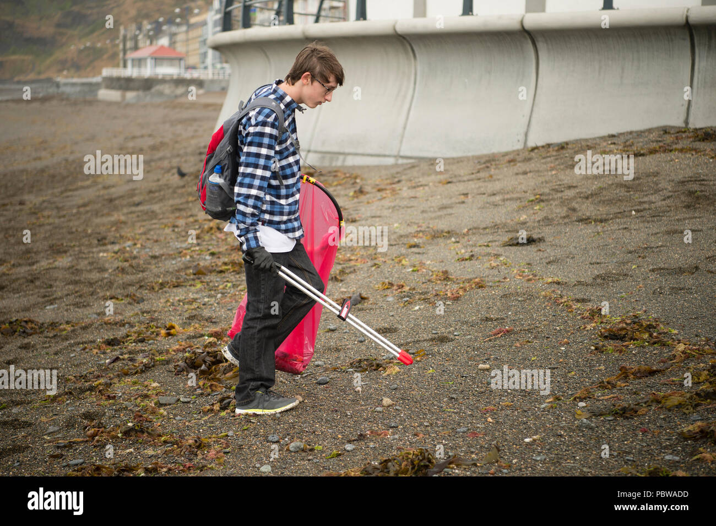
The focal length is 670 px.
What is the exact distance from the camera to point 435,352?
4.58 metres

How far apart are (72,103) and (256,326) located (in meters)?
44.5

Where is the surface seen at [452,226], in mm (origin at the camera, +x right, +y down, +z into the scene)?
(1073, -419, 7668)

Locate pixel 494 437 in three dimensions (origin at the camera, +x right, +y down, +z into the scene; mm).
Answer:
(688, 878, 3406)

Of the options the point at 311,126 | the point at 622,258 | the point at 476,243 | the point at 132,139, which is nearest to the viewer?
the point at 622,258

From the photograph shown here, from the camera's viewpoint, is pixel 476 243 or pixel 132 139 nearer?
pixel 476 243

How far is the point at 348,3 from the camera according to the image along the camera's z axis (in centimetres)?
1511

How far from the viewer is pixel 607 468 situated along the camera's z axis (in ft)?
9.81

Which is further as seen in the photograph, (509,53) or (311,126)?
(311,126)

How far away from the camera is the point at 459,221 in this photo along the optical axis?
25.5 feet

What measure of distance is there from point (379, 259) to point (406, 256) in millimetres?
285

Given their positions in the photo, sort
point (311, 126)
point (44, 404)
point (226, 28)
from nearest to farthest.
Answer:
point (44, 404)
point (311, 126)
point (226, 28)

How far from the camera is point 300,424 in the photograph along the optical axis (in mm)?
3781

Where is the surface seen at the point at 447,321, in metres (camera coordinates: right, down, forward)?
(0.68, 0.44, 5.12)

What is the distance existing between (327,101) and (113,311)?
393 centimetres

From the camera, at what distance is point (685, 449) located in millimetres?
3047

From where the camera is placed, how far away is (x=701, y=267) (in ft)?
17.3

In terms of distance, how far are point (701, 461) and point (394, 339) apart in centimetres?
236

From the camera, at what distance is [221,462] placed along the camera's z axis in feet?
11.2

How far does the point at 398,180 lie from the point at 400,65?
2.69 m

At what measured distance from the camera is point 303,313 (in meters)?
3.82

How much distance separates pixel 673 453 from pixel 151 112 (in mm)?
32745

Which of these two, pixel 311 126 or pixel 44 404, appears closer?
pixel 44 404
